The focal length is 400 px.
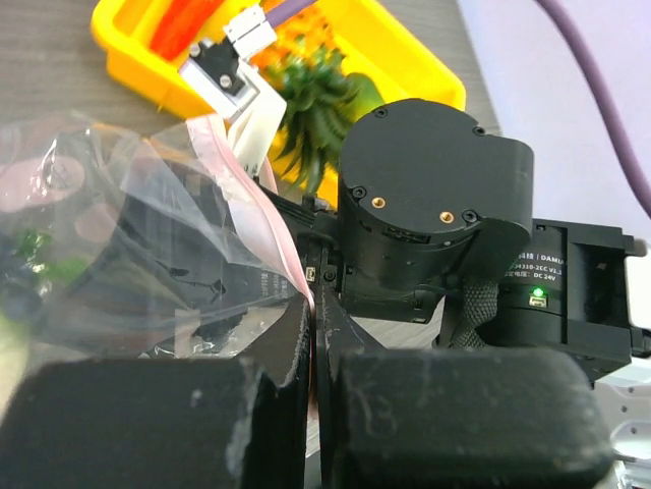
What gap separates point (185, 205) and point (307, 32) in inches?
8.65

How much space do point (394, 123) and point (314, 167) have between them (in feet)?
0.638

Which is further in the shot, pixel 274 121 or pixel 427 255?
pixel 274 121

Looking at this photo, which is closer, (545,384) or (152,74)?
(545,384)

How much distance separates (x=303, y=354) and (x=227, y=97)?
140mm

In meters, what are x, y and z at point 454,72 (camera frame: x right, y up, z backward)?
(0.206, 0.280, -0.640)

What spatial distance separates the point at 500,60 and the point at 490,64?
0.018 metres

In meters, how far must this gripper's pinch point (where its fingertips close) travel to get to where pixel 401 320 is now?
0.065

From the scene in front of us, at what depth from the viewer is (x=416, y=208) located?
12.5cm

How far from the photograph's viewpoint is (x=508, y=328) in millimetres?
168

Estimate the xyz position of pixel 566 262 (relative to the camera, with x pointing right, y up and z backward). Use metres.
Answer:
(0.107, -0.007, -0.176)

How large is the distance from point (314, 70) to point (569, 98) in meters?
0.525

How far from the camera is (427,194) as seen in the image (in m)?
0.127

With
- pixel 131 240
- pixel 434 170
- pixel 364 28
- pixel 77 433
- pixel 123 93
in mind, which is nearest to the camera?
pixel 77 433

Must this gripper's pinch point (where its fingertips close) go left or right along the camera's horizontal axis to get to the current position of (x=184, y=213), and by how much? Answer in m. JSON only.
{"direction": "left", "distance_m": 0.056}

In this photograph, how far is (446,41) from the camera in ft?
2.125

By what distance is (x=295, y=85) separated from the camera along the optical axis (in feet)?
1.041

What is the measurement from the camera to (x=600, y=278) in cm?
17.7

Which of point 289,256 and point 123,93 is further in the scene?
point 123,93

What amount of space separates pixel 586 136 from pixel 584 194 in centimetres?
9.3

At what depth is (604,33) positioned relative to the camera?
590 millimetres

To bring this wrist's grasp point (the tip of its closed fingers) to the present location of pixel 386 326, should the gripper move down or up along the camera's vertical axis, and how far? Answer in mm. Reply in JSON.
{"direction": "down", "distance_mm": 69}

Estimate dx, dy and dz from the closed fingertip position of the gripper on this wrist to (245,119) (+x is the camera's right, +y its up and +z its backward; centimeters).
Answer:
(-3.4, 7.6, -3.3)

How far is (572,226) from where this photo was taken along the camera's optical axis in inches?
7.28

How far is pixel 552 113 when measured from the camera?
66.2cm

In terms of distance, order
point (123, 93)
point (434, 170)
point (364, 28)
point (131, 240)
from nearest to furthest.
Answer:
point (434, 170) < point (131, 240) < point (123, 93) < point (364, 28)

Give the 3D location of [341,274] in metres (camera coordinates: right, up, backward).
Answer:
(0.007, -0.012, -0.177)
